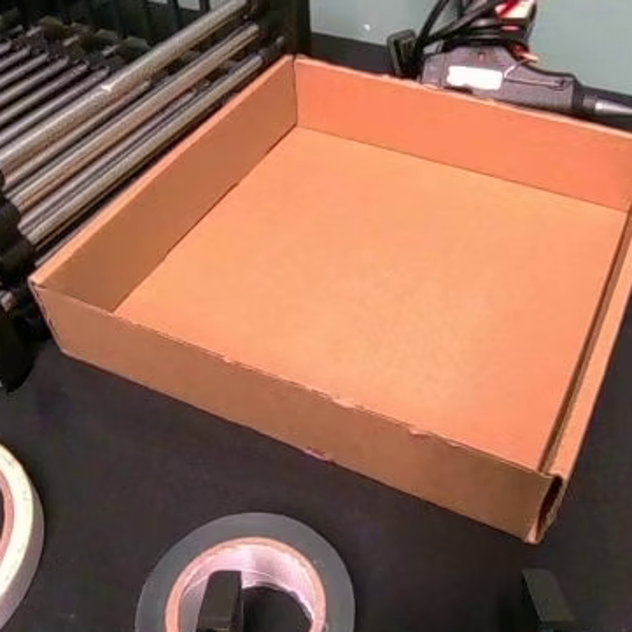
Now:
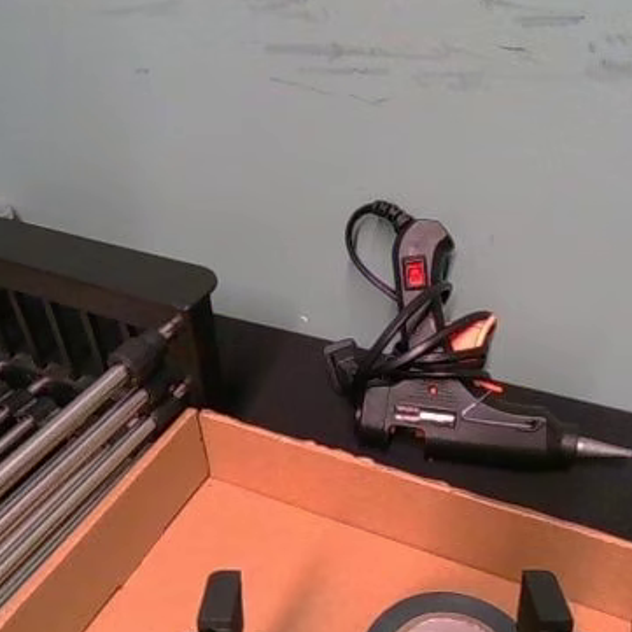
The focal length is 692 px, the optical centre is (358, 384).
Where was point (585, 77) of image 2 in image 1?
out of view
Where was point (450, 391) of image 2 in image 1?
[496, 55]
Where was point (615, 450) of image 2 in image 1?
[626, 110]
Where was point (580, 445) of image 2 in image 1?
[598, 105]
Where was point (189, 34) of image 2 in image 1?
out of view
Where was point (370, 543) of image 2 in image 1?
[428, 166]
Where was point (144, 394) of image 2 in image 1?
[255, 29]
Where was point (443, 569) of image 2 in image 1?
[485, 181]
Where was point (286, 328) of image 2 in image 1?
[350, 37]
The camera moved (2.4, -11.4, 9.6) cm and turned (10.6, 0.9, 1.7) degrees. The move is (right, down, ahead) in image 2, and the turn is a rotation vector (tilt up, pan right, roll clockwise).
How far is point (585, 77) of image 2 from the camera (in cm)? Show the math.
Same point in image 1: out of view, so can't triangulate
Depth ≈ 26.4 cm
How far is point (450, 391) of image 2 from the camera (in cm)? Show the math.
Same point in image 1: (496, 55)
Lens distortion: small
With the camera's turn undone = (496, 55) rotated by (-10.6, -0.9, -1.7) degrees = (469, 198)
Disparity in y = 198 − 391 = -193 px
Pixels from centre = 198 − 384 = -186 px
Depth = (focal length × move down − pixels from centre × move ahead) ÷ disparity = (692 × (-11.4) − (-186) × 9.6) ÷ (-193) = (-7888.8 − (-1785.6)) ÷ (-193) = -6103.2 ÷ (-193) = 31.6 cm
